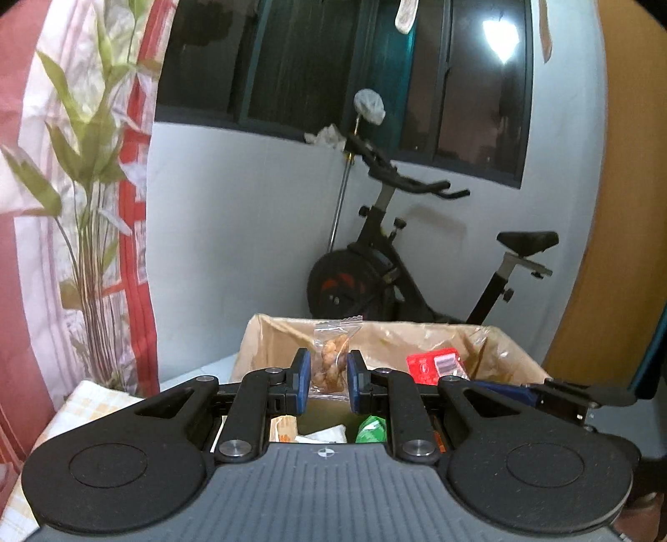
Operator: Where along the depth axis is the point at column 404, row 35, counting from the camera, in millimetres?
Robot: 1429
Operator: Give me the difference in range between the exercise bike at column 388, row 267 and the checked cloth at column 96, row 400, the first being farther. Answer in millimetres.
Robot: 885
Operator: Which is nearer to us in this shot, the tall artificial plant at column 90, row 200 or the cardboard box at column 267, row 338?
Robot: cardboard box
